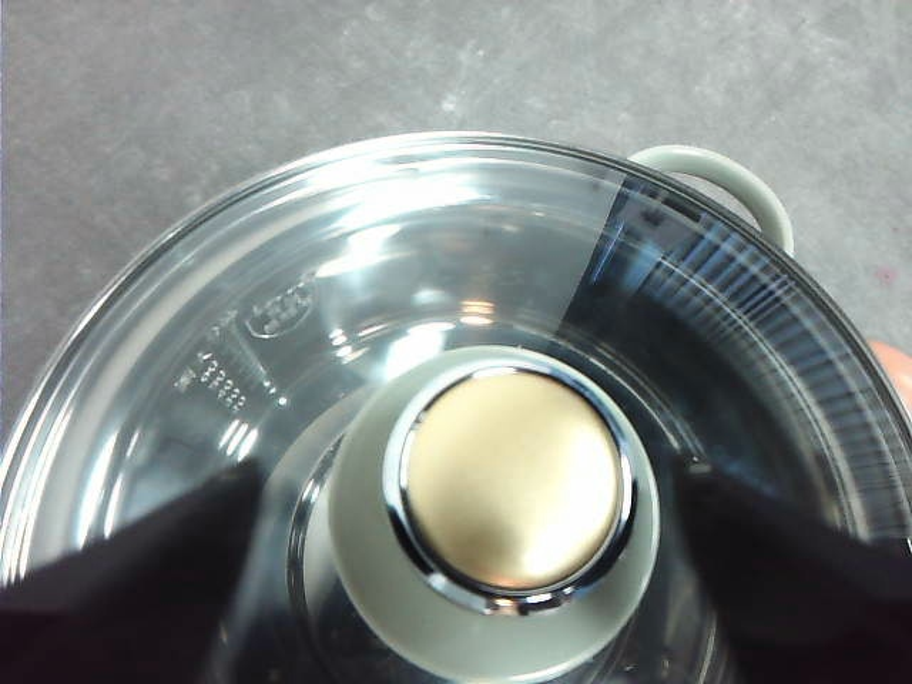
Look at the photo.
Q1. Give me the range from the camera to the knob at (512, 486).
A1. 118 mm.

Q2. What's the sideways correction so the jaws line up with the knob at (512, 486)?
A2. Right 8 mm.

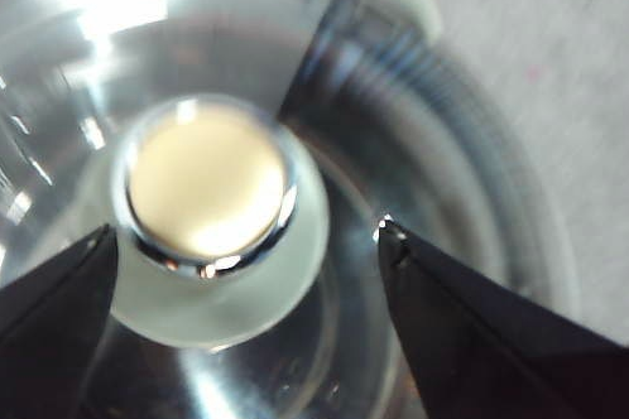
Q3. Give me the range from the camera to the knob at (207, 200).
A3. 141 mm.

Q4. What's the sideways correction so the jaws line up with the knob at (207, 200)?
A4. Left 10 mm.

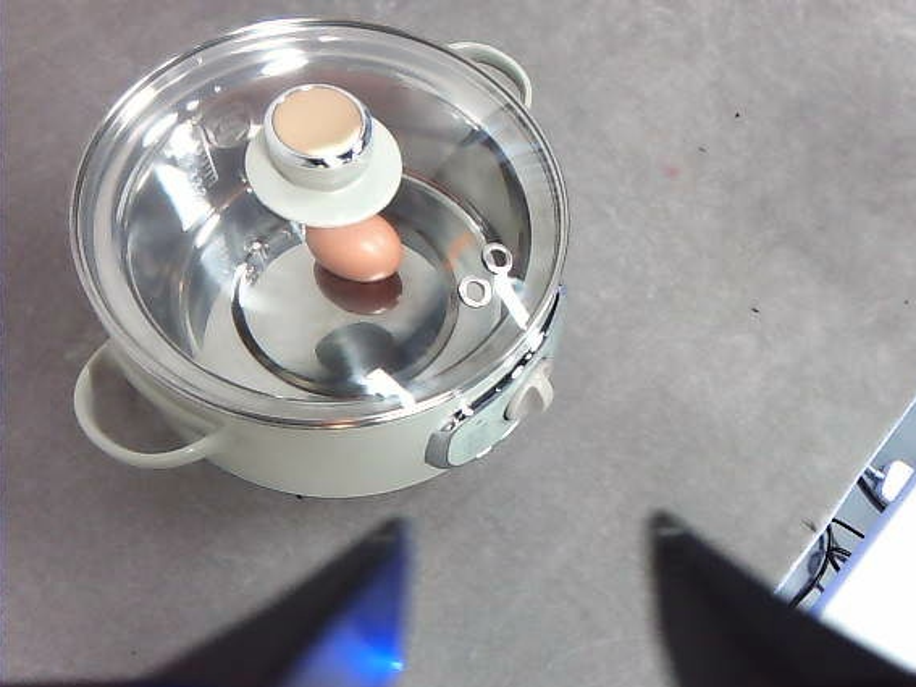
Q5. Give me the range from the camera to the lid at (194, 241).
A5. 420 mm.

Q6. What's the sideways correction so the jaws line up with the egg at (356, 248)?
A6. Left 91 mm.

